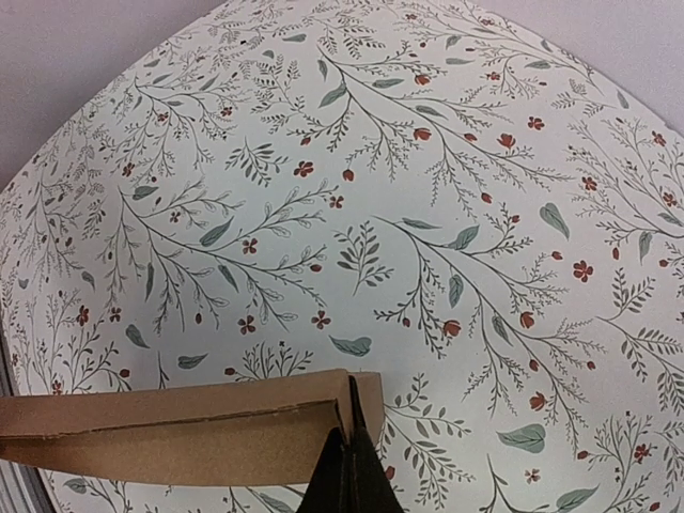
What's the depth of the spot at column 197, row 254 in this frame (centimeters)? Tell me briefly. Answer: The camera sees the spot at column 197, row 254 at a depth of 28.4 cm.
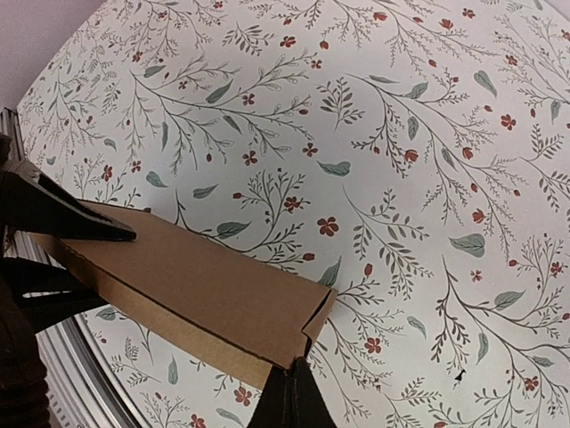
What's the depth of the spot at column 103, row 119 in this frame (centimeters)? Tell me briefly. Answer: The camera sees the spot at column 103, row 119 at a depth of 32.7 cm.
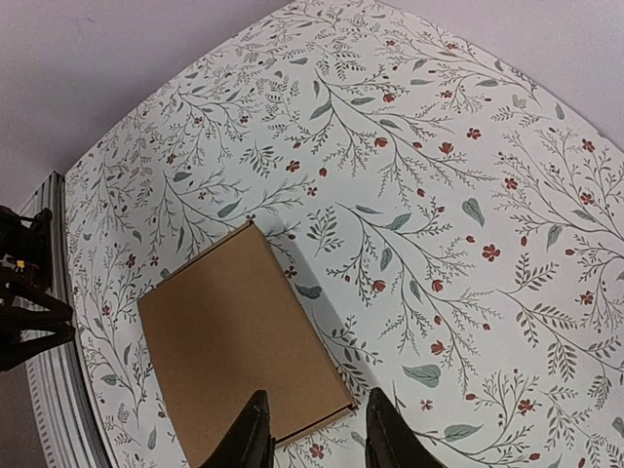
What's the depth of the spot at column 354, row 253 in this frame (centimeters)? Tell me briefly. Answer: The camera sees the spot at column 354, row 253 at a depth of 31.6 cm.
